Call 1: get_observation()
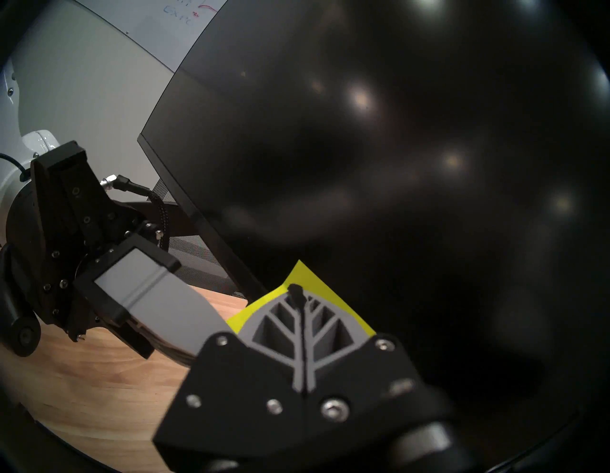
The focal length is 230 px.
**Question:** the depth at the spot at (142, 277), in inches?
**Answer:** 3.8

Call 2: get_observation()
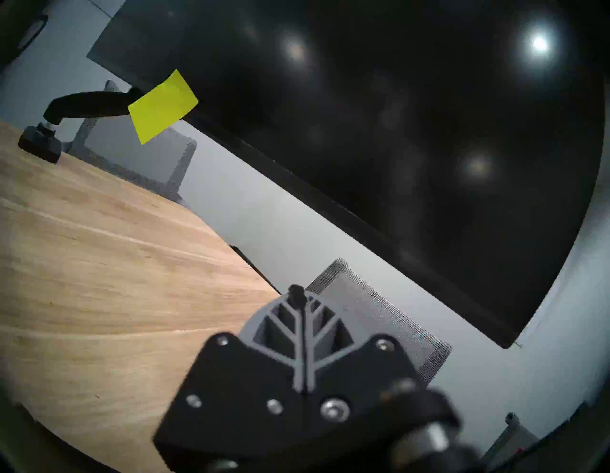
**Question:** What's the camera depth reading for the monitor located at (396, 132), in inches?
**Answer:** 5.9

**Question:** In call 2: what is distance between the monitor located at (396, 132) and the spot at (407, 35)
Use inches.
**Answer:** 3.4

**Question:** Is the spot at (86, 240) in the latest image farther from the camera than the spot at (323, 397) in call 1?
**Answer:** yes

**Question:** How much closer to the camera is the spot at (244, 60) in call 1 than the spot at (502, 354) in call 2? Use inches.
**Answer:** 53.8

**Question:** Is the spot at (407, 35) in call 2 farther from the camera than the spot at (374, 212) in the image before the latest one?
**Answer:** yes

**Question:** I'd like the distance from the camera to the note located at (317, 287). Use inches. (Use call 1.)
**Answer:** 4.8

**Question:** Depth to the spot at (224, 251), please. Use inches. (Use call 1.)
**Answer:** 6.5

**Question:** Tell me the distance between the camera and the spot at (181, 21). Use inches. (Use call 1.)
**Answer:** 41.8

